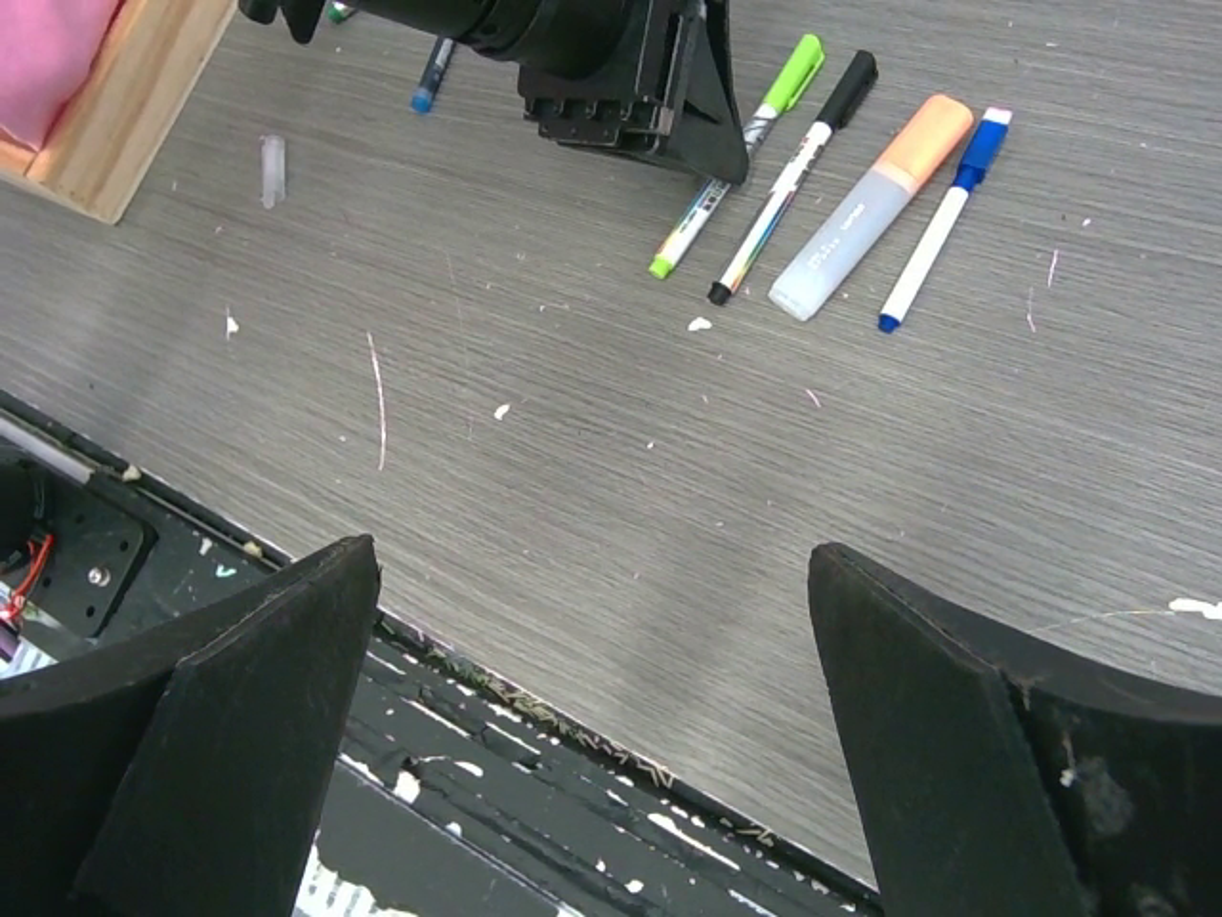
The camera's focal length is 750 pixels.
### I'd like to know the width of the orange-capped highlighter.
My estimate is 23 mm.

### How long is the orange-capped highlighter?
It comes to about 117 mm.

